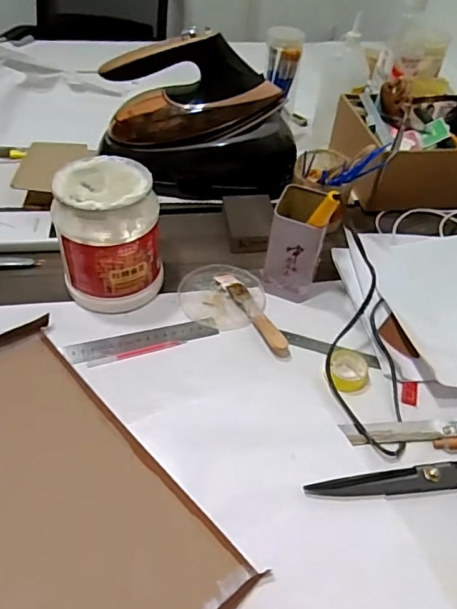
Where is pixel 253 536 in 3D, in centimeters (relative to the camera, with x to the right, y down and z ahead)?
(2.1, 19.0, 40.1)

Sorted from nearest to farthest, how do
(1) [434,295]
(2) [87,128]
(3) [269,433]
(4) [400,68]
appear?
1. (3) [269,433]
2. (1) [434,295]
3. (4) [400,68]
4. (2) [87,128]

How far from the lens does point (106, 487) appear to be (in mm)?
415

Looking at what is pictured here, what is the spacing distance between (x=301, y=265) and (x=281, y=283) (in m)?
0.039

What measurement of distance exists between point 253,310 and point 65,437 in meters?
0.244

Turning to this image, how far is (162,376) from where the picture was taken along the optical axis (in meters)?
0.513

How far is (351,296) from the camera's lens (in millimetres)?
601

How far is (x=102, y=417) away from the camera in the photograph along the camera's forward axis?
1.538 ft

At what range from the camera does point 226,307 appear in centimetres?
58.4

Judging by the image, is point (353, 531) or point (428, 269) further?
point (428, 269)

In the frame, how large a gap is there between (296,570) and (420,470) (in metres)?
0.146

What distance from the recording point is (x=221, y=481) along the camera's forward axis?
436mm

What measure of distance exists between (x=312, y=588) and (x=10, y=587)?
0.222 m

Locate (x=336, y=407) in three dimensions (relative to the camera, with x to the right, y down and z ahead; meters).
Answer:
(0.109, 0.104, 0.494)

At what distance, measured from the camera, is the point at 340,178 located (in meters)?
0.626

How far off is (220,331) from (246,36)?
67.5 cm

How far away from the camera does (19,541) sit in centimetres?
36.4

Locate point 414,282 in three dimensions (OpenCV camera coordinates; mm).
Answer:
(232, -27, 608)

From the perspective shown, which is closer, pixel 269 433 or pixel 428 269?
pixel 269 433

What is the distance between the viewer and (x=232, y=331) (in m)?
0.558

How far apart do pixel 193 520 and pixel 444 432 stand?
25.6 cm

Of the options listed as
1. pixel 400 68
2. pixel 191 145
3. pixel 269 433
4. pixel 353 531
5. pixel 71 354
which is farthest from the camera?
pixel 400 68

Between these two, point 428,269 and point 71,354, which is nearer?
point 71,354
